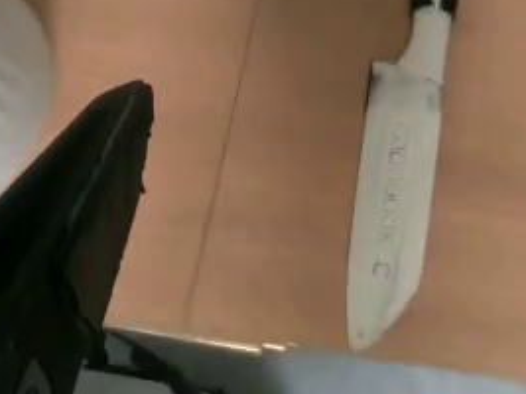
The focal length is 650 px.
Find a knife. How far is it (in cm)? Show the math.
Position in the image: (406, 81)
Edge pixels: (366, 121), (440, 131)
Size in pixels = √((440 − 366)² + (131 − 121)²) = 75 px
Actual size ≈ 4.2 cm
Depth = focal length × actual size ÷ size in pixels = 650 × 4.2 ÷ 75 = 36.4 cm
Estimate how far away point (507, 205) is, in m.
0.366
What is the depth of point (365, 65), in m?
0.386
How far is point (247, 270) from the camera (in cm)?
35.2
